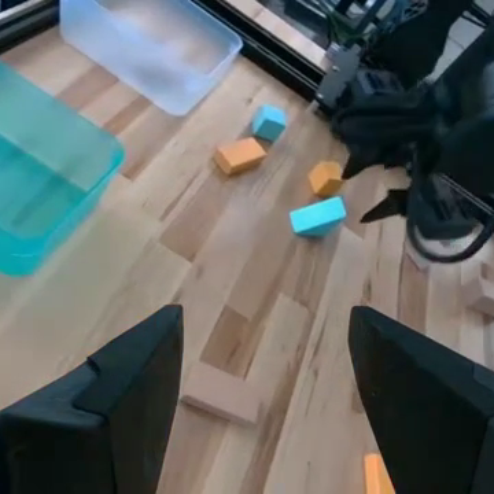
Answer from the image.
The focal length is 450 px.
Q1. If the image were flipped vertically, which would be further left, the teal block at x=314, y=218 or the pale orange block at x=217, y=391?
A1. The pale orange block.

Q2. If this image had been mistakenly mirrored left-to-right, on which side of the teal block at x=314, y=218 would the pale orange block at x=217, y=391 appear, left or right?
A2. Right.

